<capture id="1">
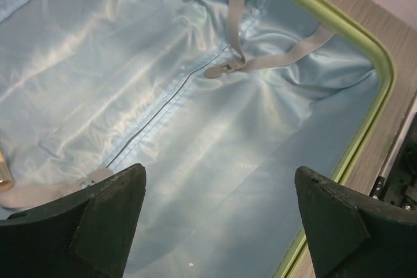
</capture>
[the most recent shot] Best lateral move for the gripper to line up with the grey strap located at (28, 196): left.
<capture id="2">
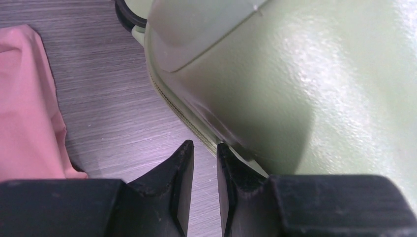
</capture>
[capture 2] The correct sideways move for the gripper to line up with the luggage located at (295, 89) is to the right.
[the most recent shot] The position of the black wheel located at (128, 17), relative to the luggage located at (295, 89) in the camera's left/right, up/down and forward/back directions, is 10.9 cm left, 9.4 cm up and 14.5 cm forward.
